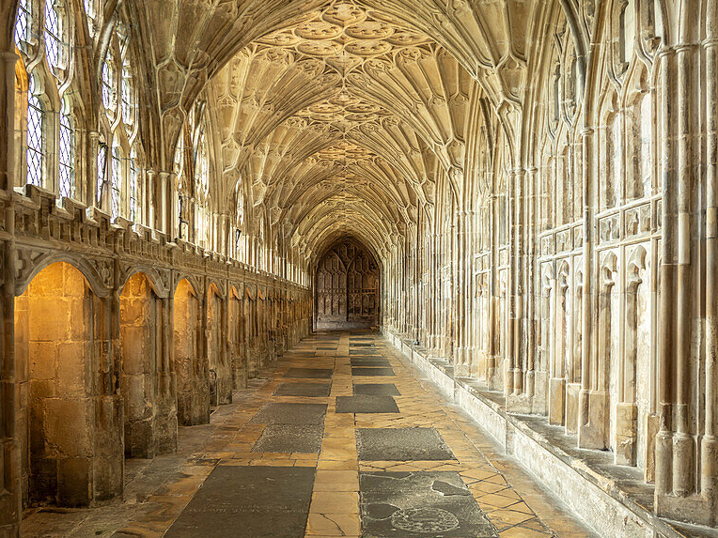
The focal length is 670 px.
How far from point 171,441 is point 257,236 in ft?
44.8

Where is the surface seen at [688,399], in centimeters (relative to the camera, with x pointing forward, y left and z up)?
(531, -257, -102)

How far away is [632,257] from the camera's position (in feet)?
22.1

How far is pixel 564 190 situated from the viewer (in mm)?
9577

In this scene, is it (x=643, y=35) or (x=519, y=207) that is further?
(x=519, y=207)

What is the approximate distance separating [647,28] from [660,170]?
1316mm

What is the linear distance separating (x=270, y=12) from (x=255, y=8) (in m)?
0.51

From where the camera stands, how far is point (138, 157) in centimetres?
991

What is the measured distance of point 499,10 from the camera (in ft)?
36.1

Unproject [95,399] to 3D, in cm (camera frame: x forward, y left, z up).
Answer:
(752, 296, -147)

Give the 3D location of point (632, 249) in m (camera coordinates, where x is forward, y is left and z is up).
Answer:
(6.72, -2.71, 0.20)

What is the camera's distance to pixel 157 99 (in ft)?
33.4

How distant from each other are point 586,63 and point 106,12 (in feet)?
19.8

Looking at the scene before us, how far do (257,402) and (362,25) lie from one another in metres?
8.58

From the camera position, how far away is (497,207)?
1318cm

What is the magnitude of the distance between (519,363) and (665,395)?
562 centimetres

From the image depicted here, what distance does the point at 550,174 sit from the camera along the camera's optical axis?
10654mm

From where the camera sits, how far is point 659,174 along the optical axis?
6193 mm

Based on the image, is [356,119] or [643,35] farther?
[356,119]

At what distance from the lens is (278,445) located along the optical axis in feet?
33.5

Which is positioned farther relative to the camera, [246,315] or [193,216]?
[246,315]

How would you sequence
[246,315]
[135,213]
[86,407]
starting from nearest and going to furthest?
1. [86,407]
2. [135,213]
3. [246,315]

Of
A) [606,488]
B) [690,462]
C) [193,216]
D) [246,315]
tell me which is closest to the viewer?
[690,462]
